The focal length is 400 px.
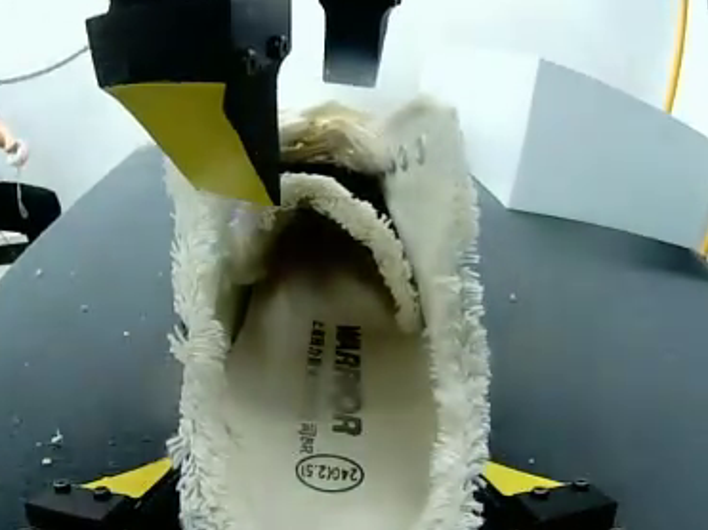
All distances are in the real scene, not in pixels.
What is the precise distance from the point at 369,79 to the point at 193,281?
109 millimetres

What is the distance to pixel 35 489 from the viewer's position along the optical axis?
3.37 inches

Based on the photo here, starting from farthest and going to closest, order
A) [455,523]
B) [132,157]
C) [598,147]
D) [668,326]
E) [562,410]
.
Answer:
1. [132,157]
2. [598,147]
3. [668,326]
4. [562,410]
5. [455,523]

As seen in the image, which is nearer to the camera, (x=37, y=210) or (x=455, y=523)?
(x=455, y=523)

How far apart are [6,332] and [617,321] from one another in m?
0.344

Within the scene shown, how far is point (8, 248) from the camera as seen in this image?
140.3cm

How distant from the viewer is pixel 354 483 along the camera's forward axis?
89 millimetres

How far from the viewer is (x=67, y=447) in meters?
0.104

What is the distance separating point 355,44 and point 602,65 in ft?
4.194

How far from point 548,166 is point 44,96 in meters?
1.695

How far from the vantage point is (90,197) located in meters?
0.298

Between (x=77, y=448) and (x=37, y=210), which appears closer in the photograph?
(x=77, y=448)

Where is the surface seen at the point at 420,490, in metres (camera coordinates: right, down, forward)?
(0.017, 0.054, 0.086)

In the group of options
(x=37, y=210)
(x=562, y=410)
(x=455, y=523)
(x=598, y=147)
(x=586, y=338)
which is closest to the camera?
(x=455, y=523)

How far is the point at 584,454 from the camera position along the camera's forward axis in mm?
125

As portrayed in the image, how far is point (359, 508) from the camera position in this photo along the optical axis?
8.2 cm

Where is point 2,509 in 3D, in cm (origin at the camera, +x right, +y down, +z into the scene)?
(-11.5, 7.5, 7.4)

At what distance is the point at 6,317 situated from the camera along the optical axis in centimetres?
15.6

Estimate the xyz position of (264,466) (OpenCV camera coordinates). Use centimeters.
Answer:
(-2.2, 4.9, 8.8)

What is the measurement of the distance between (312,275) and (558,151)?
28.0cm

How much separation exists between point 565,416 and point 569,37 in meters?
1.241

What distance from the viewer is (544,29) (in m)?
0.936

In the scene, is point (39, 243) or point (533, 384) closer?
point (533, 384)
